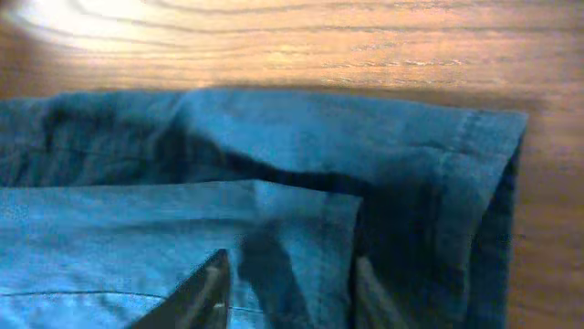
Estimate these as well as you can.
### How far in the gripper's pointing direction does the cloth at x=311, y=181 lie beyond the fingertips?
Approx. 2.9cm.

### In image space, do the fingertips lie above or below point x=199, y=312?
Above.

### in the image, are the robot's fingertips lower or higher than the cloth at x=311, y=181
Lower.

